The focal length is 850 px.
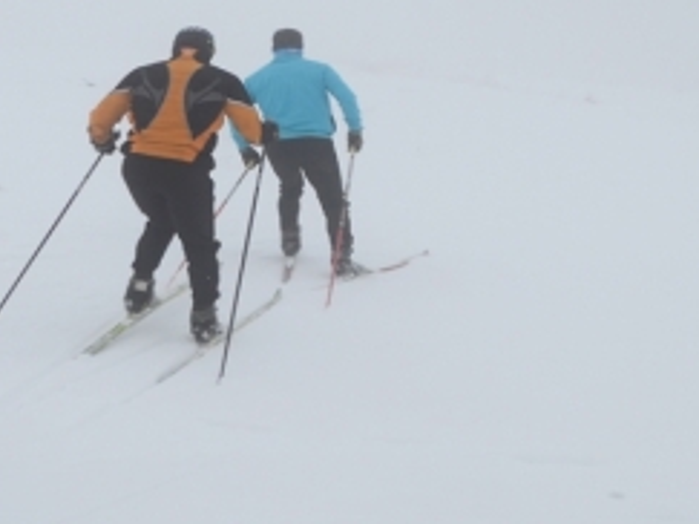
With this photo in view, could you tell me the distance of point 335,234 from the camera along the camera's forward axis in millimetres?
7802

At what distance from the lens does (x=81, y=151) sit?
11405 mm

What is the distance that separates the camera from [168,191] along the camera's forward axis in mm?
5444

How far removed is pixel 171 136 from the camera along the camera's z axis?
5.34 m

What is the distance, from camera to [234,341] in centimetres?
596

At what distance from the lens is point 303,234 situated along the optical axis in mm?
9537

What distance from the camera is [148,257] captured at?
5.79 meters

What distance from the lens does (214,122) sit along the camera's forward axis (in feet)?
17.9
